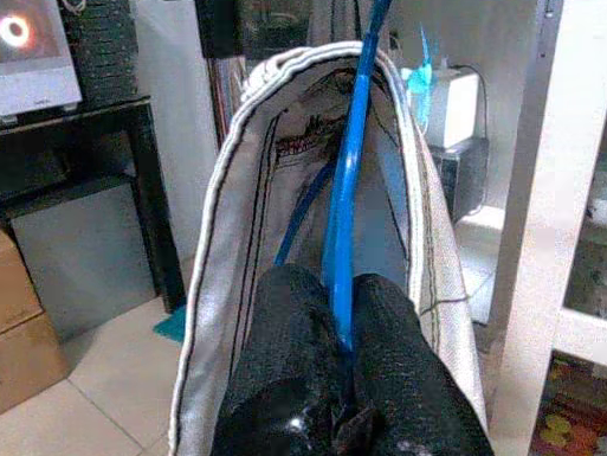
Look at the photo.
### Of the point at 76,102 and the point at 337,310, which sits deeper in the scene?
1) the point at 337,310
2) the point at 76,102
2

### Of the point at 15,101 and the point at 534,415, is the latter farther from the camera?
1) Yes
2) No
2

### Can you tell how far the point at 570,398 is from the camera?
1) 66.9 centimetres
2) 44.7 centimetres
1

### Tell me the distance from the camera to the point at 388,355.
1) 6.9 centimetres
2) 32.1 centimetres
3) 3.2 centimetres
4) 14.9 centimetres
1

